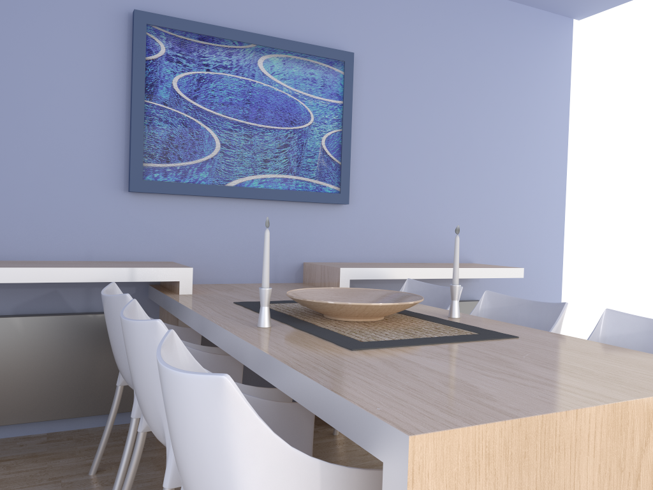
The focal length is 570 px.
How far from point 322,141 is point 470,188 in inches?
47.2

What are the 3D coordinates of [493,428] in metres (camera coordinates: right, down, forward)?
(0.28, 0.30, 0.94)

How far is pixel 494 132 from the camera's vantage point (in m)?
3.97

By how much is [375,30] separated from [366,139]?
0.68 meters

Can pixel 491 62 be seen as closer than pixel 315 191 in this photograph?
No

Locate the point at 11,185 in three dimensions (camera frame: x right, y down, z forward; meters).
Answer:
(-1.48, -0.28, 2.65)

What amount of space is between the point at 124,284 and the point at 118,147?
2.30ft

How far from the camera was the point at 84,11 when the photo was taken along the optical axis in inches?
109

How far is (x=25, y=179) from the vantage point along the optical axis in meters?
2.68

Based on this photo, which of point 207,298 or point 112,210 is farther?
point 112,210

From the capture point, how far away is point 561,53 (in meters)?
4.24

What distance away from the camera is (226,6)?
10.1 feet

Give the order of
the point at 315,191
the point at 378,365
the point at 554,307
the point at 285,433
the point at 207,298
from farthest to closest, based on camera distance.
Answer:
the point at 315,191
the point at 207,298
the point at 554,307
the point at 285,433
the point at 378,365

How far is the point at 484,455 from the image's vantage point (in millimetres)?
931

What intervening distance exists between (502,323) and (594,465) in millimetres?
976

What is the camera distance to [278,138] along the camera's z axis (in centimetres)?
317

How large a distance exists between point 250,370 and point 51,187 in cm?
142

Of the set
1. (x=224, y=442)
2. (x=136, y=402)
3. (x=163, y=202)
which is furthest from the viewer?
(x=163, y=202)

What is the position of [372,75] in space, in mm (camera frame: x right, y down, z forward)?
(287, -1051, 3511)

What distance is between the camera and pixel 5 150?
8.64 feet

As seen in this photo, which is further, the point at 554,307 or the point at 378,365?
the point at 554,307

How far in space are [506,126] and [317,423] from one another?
2.45 meters

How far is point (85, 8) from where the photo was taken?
2.77m
